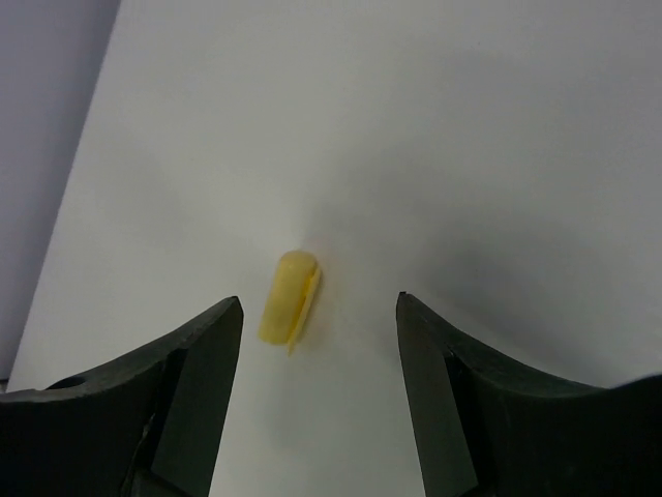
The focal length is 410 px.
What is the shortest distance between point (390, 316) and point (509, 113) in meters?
0.083

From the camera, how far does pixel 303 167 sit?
187 mm

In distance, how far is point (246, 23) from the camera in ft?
0.705

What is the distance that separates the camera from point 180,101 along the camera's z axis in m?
0.249

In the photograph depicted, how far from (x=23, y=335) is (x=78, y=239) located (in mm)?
152

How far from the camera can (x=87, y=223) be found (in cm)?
32.3

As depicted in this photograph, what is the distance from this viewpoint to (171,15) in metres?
0.260

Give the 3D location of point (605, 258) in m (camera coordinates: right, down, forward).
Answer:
(0.078, 0.002, 0.116)

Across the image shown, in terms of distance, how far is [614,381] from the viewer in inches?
4.48

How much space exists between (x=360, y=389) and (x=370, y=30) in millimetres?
147

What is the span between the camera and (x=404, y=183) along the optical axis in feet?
0.512

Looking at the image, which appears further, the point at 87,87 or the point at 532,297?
the point at 87,87

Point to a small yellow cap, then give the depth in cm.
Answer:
(289, 298), 17.1 cm

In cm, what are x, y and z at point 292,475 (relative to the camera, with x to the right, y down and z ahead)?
(-1.9, 10.2, 18.5)

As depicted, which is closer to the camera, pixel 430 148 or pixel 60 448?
pixel 60 448

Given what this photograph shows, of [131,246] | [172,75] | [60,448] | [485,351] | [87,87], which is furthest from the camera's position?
[87,87]

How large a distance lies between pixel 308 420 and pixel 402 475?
0.047 m

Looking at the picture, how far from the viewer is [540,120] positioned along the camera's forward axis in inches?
5.04
